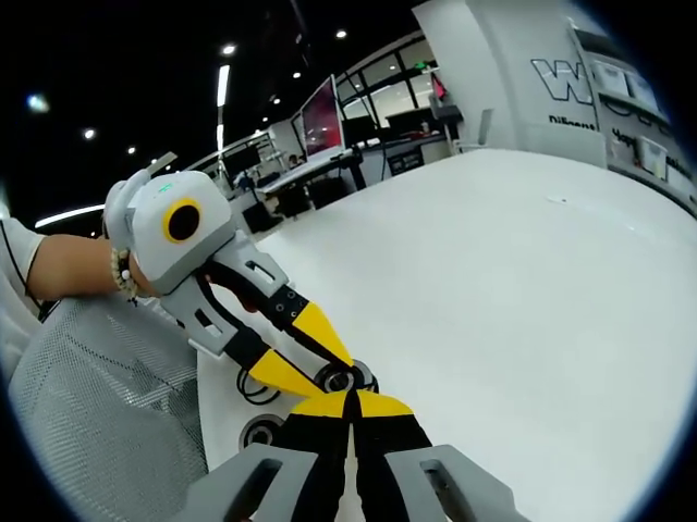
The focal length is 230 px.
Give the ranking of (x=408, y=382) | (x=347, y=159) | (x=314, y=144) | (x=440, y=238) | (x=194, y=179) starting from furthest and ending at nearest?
(x=314, y=144)
(x=347, y=159)
(x=440, y=238)
(x=408, y=382)
(x=194, y=179)

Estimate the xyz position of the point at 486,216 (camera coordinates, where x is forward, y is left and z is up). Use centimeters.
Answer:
(27.4, -18.7, 8.0)

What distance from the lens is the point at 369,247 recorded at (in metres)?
0.30

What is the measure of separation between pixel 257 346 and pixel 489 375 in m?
0.15

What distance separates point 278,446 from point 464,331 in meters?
0.15

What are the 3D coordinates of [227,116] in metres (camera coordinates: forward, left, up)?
(2.943, 2.217, 2.809)

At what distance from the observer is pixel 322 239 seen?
376 millimetres

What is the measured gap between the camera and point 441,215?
1.034 ft

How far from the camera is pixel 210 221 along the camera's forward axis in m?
0.13

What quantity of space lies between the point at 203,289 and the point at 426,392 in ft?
0.54

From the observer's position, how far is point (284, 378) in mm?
118

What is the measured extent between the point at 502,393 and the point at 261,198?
3.66 meters

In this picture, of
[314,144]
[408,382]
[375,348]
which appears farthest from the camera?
[314,144]

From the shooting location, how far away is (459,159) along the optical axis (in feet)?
2.02

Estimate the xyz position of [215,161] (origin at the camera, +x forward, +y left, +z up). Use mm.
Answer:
(3713, 2803, 2322)

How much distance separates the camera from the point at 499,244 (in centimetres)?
21.9

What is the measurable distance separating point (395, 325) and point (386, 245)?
137 mm

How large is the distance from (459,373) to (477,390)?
1.9 cm

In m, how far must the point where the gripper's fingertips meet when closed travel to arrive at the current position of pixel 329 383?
0.02

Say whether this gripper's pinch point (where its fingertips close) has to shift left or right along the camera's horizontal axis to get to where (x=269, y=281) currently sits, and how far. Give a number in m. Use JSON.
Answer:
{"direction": "left", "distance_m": 0.061}

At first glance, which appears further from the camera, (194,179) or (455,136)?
(455,136)

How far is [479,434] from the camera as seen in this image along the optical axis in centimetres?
9.2

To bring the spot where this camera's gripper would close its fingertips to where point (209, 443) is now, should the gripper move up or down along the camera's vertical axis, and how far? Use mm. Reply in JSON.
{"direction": "down", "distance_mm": 81}

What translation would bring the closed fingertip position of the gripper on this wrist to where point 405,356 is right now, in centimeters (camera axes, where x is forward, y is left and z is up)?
(3.2, -3.5, 0.2)

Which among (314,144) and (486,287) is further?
(314,144)

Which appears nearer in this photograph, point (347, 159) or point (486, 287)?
point (486, 287)

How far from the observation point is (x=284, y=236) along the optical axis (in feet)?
1.53
